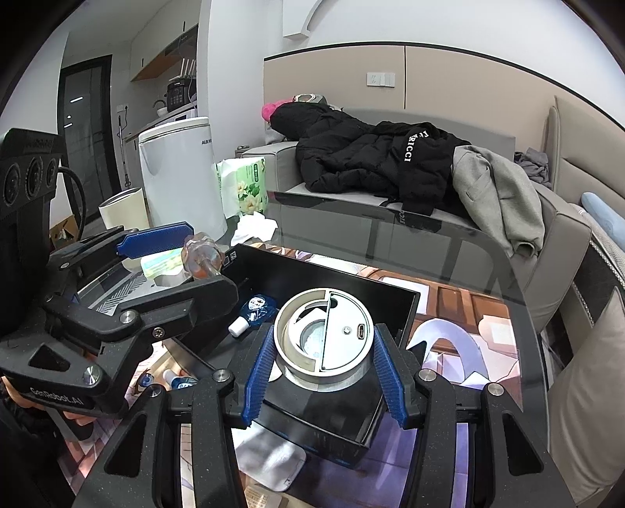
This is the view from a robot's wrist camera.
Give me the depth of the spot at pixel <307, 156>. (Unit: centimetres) 86.0
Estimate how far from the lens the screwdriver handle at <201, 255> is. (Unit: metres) 0.126
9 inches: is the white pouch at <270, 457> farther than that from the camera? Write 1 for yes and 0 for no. 0
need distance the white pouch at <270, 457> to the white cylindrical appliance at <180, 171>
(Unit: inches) 15.0
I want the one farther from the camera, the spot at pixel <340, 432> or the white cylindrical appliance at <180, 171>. white cylindrical appliance at <180, 171>
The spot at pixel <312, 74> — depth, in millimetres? 1191
